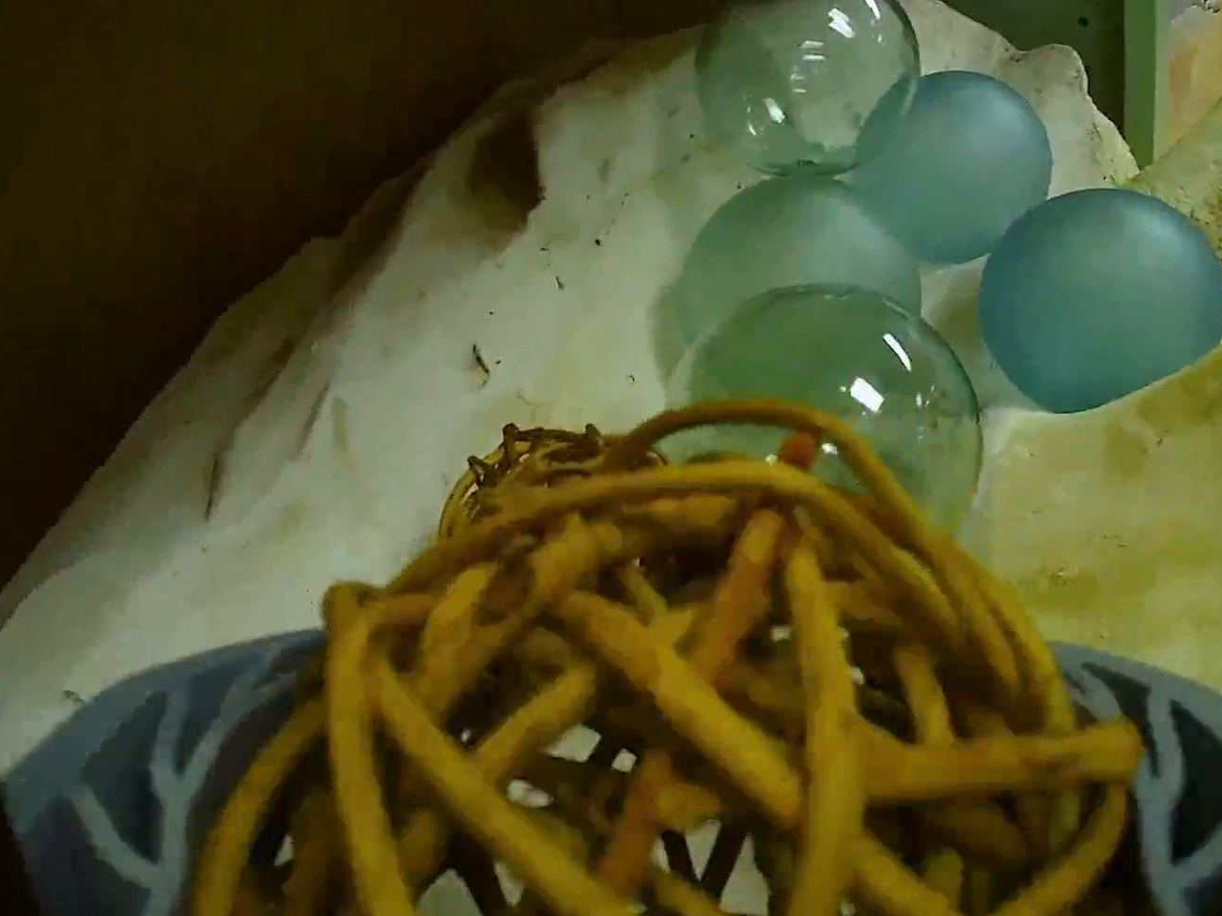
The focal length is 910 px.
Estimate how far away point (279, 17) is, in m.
0.367
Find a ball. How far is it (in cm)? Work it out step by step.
Location: (1101, 288)
Edge pixels: (988, 347), (1206, 238)
Size in the image = √((1206 - 988)² + (347 - 238)²) = 244 px
True size ≈ 8.4 cm
Depth = focal length × true size / size in the image = 910 × 8.4 / 244 = 31.3 cm
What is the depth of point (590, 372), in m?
0.365
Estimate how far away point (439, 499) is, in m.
0.291
